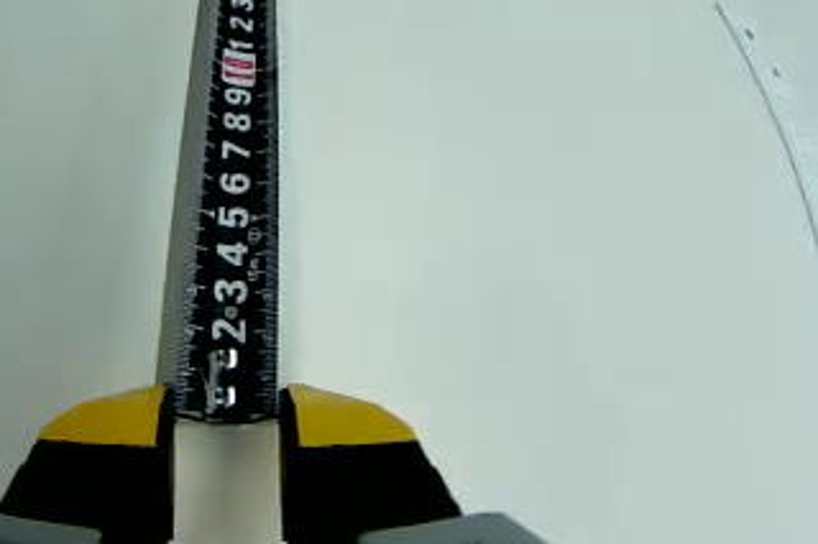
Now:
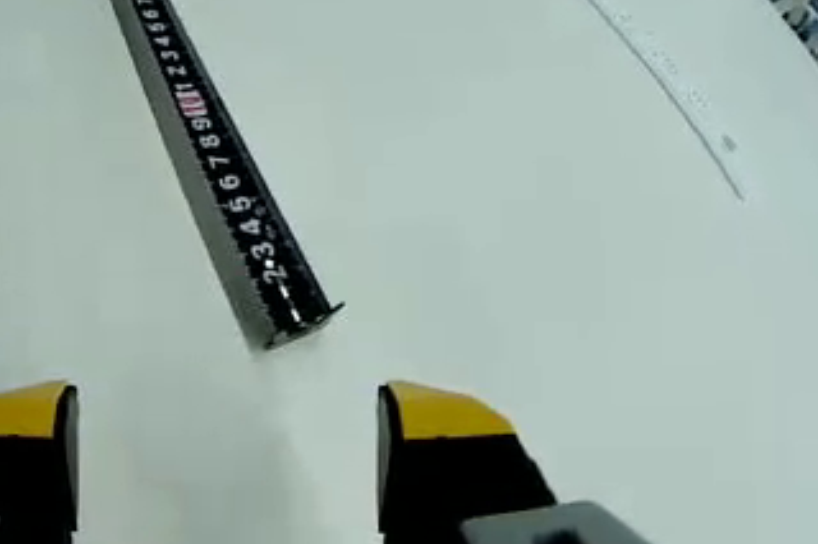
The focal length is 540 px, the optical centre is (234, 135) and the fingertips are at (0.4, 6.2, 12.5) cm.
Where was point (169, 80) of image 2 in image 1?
[225, 32]
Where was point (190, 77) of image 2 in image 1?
[254, 37]
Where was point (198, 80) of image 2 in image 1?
[261, 42]
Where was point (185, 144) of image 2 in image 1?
[204, 101]
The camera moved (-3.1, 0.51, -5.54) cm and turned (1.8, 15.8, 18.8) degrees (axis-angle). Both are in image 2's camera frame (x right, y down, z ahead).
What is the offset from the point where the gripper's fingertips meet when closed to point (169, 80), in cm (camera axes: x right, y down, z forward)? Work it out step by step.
Same point in image 1: (225, 32)
Lens distortion: small
Without the rotation = (225, 32) rotated by (-1.8, -15.8, -18.8) degrees = (42, 78)
Shift in x = 42 - 169 = -127 px
Pixels from centre = 42 - 234 = -192 px
Depth = (focal length × move right - pixels from centre × move ahead) / shift = (540 × (-3.1) - (-192) × (-5.54)) / (-127) = (-1674 - 1063.68) / (-127) = -2737.68 / (-127) = 21.6 cm
Right of the camera = (x - centre x) × depth / focal length = (169 - 234) × 21.6 / 540 = -2.6 cm
Down from the camera = (y - centre y) × depth / focal length = (80 - 135) × 21.6 / 540 = -2.2 cm
Offset = (right, down, depth) - fingertips = (-2.6, -2.2, 21.6) - (0.4, 6.2, 12.5) = (-3.0, -8.4, 9.1) cm
Between the fingers? no
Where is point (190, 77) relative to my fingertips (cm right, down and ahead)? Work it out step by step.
Same point in image 1: (254, 37)
Lens distortion: small
Without the rotation = (254, 37) rotated by (-1.8, -15.8, -18.8) degrees = (74, 75)
Shift in x = 74 - 190 = -116 px
Pixels from centre = 74 - 234 = -160 px
Depth = (focal length × move right - pixels from centre × move ahead) / shift = (540 × (-3.1) - (-160) × (-5.54)) / (-116) = (-1674 - 886.4) / (-116) = -2560.4 / (-116) = 22.1 cm
Right of the camera = (x - centre x) × depth / focal length = (190 - 234) × 22.1 / 540 = -1.8 cm
Down from the camera = (y - centre y) × depth / focal length = (77 - 135) × 22.1 / 540 = -2.4 cm
Offset = (right, down, depth) - fingertips = (-1.8, -2.4, 22.1) - (0.4, 6.2, 12.5) = (-2.2, -8.6, 9.6) cm
Between the fingers? no
